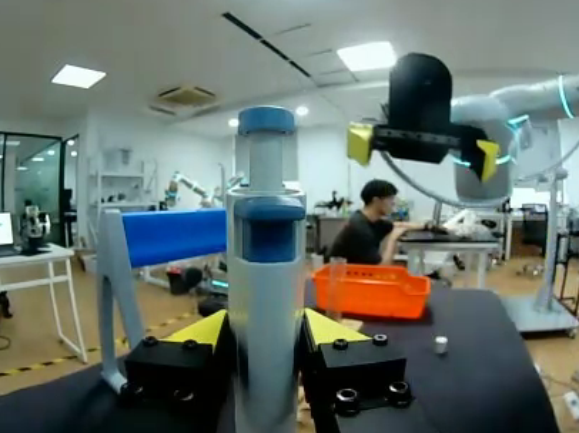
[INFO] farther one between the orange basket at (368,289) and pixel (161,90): pixel (161,90)
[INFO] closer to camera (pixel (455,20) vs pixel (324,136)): pixel (455,20)
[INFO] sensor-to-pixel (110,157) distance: 13.7 feet
